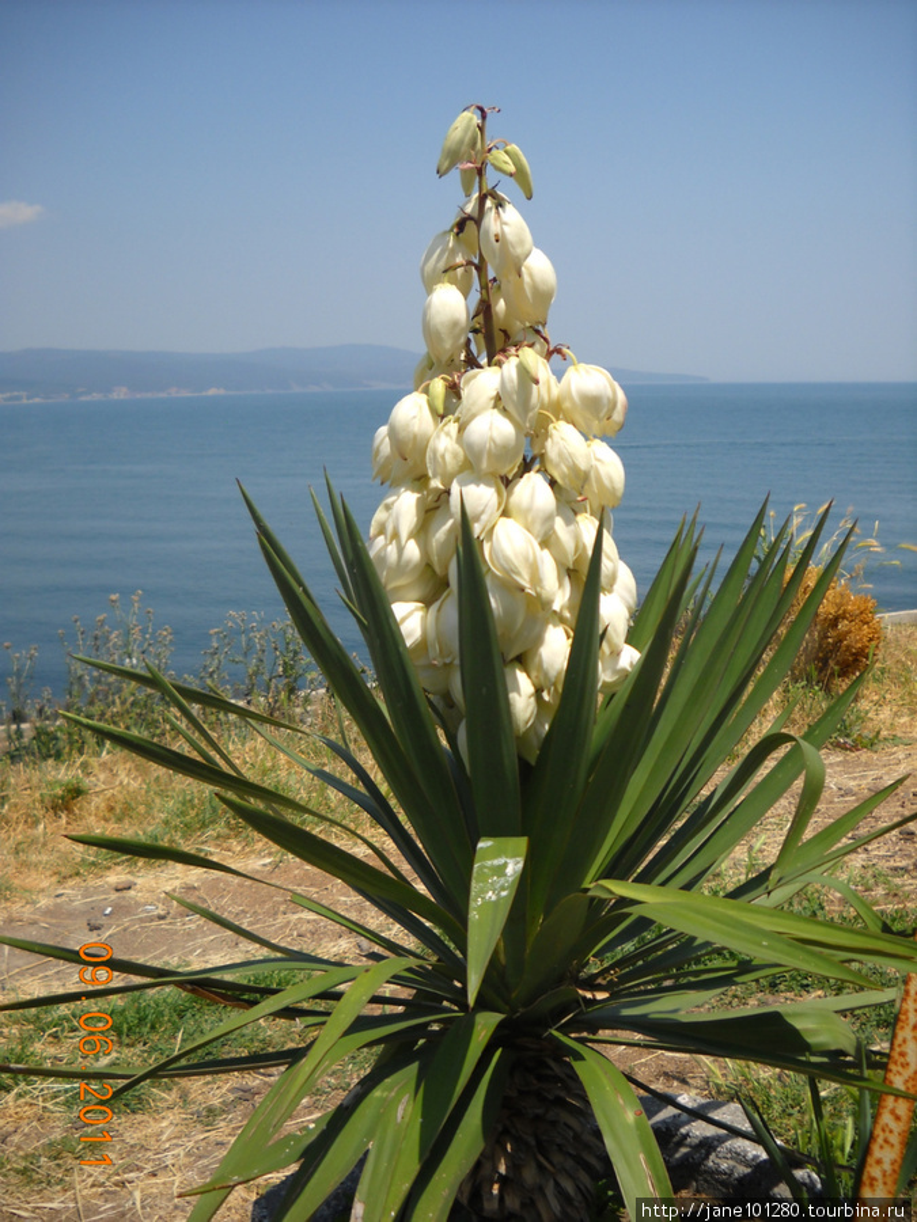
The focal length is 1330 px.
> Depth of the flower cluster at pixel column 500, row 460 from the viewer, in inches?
About 41.0 in.
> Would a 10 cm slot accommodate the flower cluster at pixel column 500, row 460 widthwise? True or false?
false
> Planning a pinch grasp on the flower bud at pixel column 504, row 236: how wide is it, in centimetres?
Maybe 4.0 cm.
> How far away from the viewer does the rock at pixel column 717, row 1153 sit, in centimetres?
I'd say 122.5 cm.
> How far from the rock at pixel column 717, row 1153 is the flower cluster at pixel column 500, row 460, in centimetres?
Just about 67.8 cm.
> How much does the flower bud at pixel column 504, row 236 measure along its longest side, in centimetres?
6.8 cm, roughly.
